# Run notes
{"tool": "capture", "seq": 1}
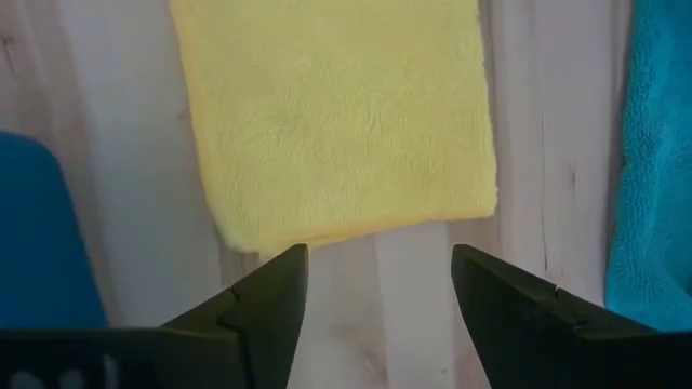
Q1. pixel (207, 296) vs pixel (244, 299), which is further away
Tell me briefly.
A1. Farther: pixel (207, 296)

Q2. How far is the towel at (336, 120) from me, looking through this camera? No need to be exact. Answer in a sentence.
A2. It's 178 mm away.

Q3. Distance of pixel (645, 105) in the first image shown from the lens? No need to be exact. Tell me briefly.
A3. About 207 mm.

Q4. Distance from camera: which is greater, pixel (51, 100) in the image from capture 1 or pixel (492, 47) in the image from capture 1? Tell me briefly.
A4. Pixel (492, 47) in the image from capture 1.

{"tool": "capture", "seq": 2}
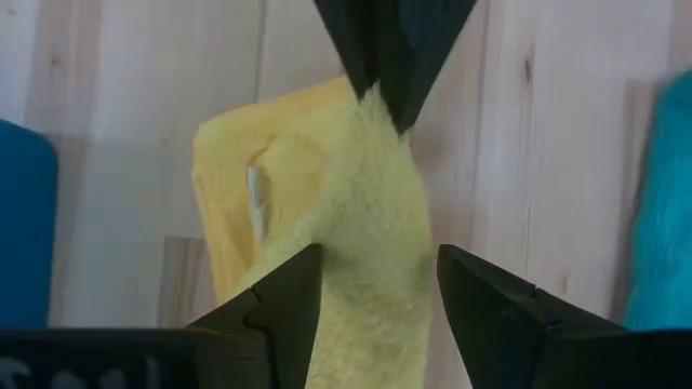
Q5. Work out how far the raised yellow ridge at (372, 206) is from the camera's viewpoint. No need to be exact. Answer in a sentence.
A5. It's roughly 99 mm from the lens.

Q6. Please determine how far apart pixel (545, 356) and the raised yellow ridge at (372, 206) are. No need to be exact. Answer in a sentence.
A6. My estimate is 55 mm.

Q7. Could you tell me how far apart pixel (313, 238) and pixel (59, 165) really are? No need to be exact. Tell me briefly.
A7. Close to 181 mm.

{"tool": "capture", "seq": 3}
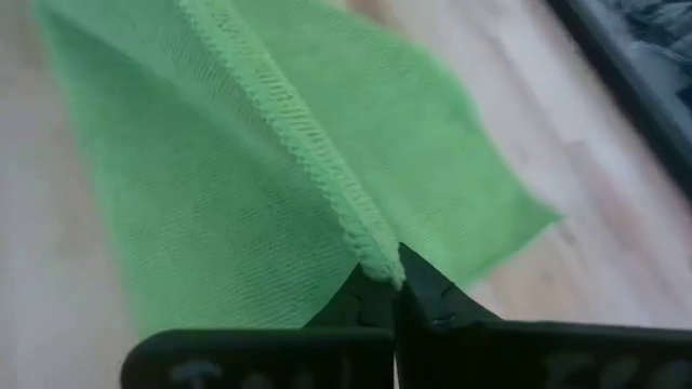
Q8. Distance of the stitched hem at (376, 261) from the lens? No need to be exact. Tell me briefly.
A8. Estimated at 89 mm.

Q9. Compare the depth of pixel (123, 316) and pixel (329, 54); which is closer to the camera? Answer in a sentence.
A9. Pixel (123, 316) is closer to the camera.

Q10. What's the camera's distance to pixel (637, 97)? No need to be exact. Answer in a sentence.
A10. It's roughly 311 mm from the lens.

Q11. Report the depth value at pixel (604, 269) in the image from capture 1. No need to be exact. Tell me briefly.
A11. Approximately 232 mm.

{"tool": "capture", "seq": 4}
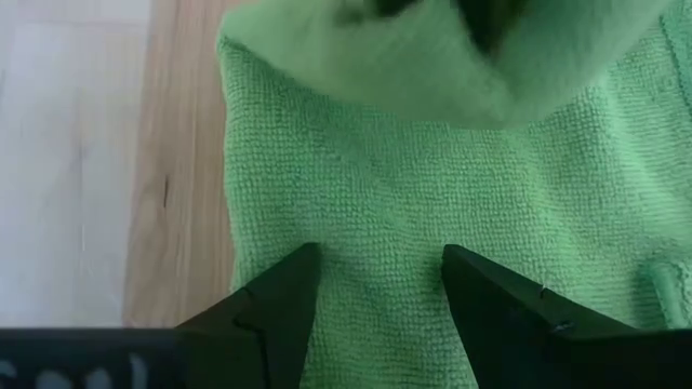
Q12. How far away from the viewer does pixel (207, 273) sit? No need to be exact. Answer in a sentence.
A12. It's roughly 106 mm from the lens.

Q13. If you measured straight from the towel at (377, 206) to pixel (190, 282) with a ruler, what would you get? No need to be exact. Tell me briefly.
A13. Approximately 62 mm.

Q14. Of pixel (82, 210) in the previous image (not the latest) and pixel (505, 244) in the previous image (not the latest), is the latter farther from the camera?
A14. Yes.

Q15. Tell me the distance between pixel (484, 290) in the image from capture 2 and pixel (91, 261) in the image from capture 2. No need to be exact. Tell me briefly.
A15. Somewhere around 210 mm.

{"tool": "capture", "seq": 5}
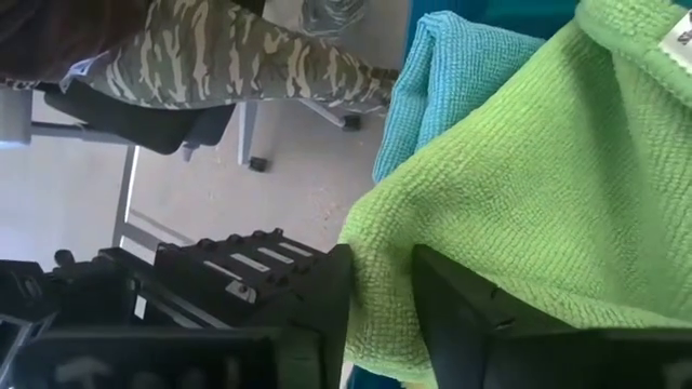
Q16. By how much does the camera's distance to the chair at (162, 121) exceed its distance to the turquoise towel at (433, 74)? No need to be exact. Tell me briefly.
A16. 528 mm.

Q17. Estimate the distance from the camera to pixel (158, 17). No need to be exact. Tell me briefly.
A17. 516 mm, roughly.

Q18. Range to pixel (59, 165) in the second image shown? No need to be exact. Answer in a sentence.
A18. It's roughly 197 mm from the lens.

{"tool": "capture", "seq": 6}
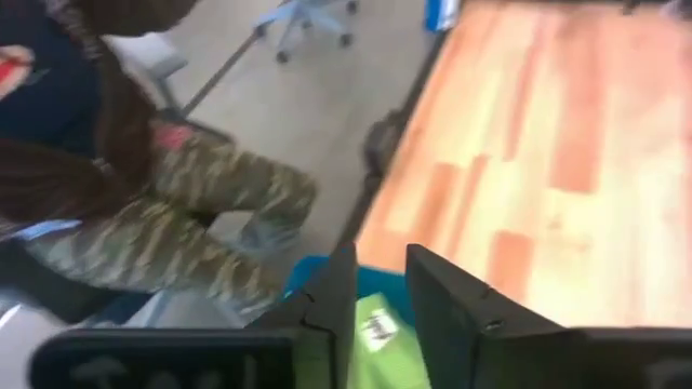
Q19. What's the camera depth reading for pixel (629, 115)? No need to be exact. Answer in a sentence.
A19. It's 440 mm away.

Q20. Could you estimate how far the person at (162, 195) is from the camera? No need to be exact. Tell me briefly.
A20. Maybe 726 mm.

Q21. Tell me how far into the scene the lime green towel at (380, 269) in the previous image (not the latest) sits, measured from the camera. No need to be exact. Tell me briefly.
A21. Around 102 mm.

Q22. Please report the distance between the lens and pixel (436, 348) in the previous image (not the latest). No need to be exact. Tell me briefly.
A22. 84 mm or so.

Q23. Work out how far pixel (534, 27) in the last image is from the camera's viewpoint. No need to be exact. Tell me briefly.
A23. Somewhere near 571 mm.

